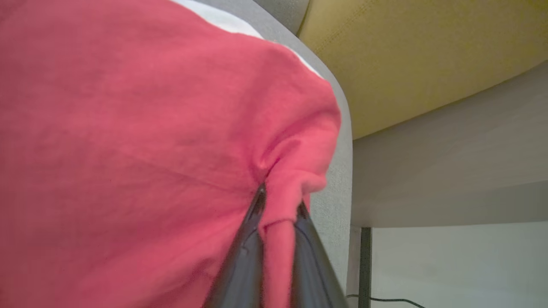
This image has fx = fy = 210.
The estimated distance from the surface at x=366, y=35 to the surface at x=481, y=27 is 6.2 inches.
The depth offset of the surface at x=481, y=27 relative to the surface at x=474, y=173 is -3.8 inches.
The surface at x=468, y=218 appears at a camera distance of 19.4 inches.
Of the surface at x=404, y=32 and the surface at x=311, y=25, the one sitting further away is the surface at x=311, y=25.
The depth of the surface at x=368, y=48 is 13.5 inches.
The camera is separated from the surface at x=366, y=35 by 13.0 inches.
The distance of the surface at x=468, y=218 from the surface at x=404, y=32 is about 18.1 inches.
